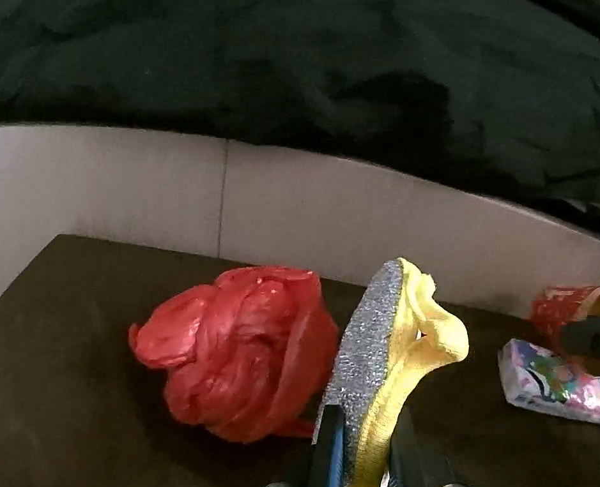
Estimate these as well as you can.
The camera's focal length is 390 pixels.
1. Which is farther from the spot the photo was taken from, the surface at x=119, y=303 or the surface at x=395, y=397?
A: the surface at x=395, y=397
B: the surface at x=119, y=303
B
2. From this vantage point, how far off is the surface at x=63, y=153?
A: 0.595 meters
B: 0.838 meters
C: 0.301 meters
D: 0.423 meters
C
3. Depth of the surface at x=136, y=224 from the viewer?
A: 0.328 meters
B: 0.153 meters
A
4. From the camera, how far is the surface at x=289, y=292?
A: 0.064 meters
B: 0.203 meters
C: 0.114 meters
B
